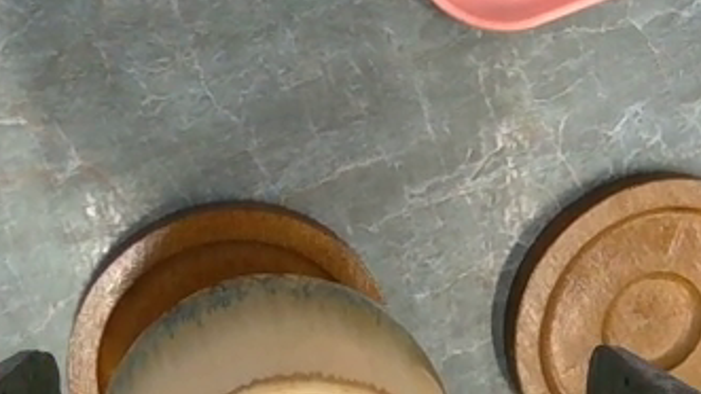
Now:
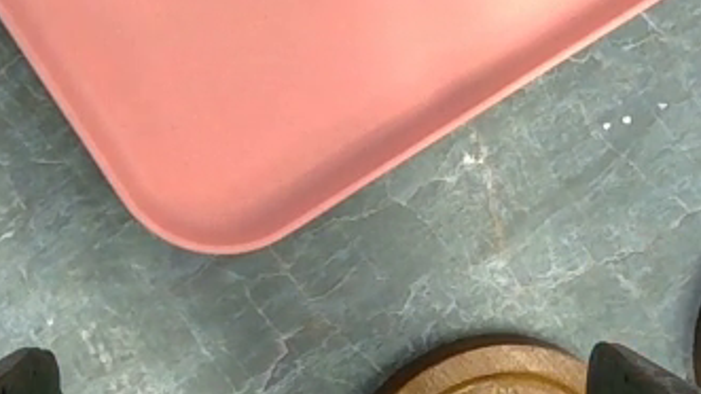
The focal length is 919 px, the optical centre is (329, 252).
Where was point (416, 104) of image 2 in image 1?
out of view
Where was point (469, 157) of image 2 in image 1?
out of view
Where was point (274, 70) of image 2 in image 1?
out of view
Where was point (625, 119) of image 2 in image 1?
out of view
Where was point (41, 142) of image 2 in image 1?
out of view
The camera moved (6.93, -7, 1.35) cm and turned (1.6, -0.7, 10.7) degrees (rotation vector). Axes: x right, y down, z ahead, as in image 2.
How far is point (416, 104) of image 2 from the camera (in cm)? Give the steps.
Same point in image 1: out of view, so can't triangulate
Depth by eye ~ 28.7 cm
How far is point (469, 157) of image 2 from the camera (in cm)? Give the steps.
Same point in image 1: out of view, so can't triangulate
Depth by eye ~ 29.7 cm
